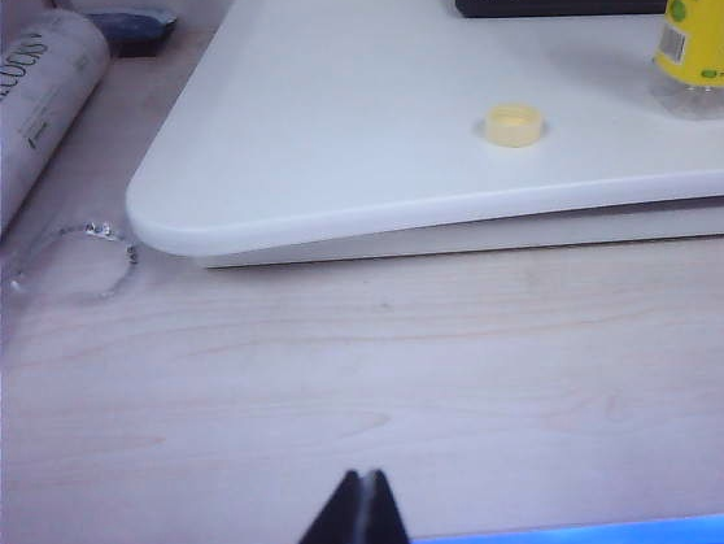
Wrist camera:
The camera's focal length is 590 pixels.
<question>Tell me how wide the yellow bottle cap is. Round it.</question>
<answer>The yellow bottle cap is roughly 3 centimetres across.</answer>
